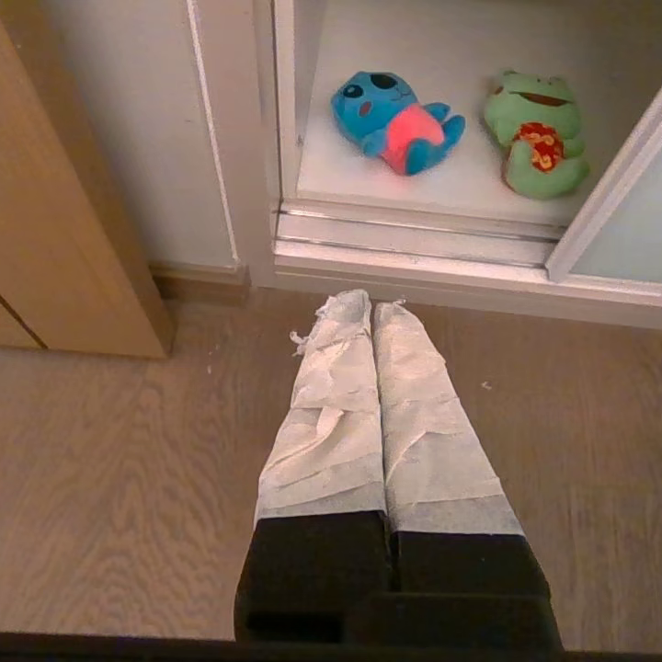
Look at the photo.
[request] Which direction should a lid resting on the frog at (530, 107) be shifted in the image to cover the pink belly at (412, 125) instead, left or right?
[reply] left
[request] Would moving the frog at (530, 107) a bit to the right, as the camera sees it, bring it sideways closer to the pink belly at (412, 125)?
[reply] no
